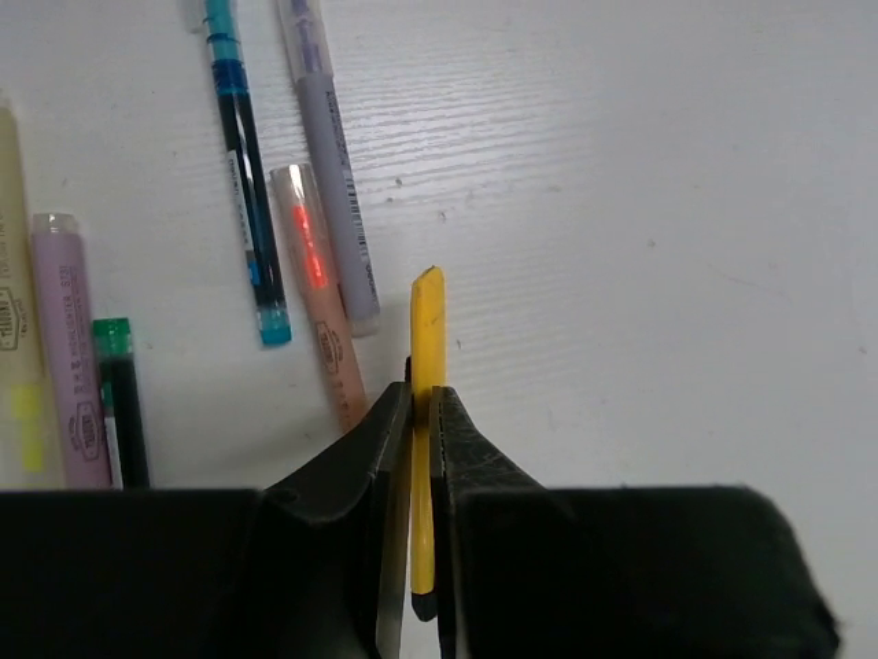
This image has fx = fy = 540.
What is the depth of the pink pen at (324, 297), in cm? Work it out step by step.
Physical size ~ 1.1 cm
Opposite edges: (304, 302), (338, 294)
Apparent size = sqrt((338 - 304)**2 + (302 - 294)**2) = 35 px
Distance = focal length * physical size / apparent size = 540 * 1.1 / 35 = 17.0 cm
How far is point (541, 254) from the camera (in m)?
0.196
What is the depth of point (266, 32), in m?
0.164
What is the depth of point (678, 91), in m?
0.206
